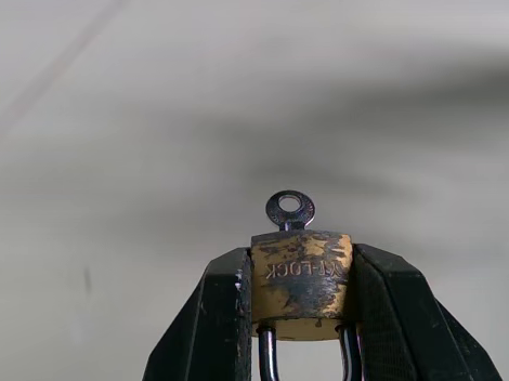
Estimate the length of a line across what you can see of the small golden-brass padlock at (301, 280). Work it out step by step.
True size ≈ 2.9 cm
Edges: (301, 217), (301, 339)
Size in the image = 339 − 217 = 122 px
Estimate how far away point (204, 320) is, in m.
0.067
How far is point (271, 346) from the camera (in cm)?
8.9
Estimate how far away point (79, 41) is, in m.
0.291
